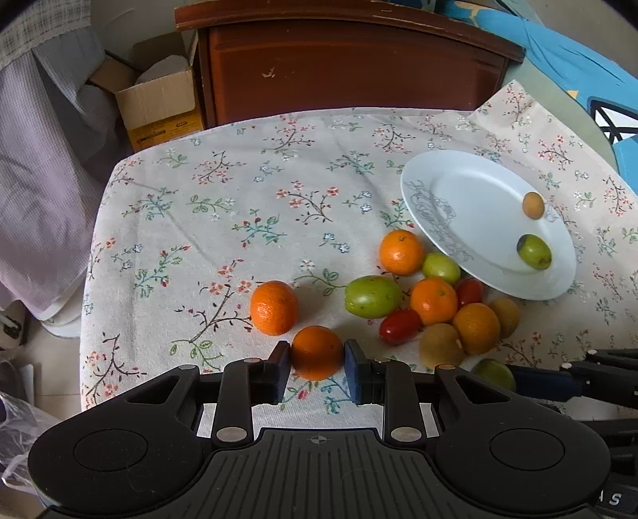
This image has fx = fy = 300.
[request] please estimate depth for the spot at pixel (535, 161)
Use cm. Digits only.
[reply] 34
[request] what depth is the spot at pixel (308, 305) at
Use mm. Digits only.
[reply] 196
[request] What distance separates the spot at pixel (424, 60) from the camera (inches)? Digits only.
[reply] 12
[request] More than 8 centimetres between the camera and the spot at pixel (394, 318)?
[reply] yes
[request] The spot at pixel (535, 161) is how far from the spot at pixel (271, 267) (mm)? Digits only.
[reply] 422
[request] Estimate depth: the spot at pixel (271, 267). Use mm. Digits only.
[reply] 211
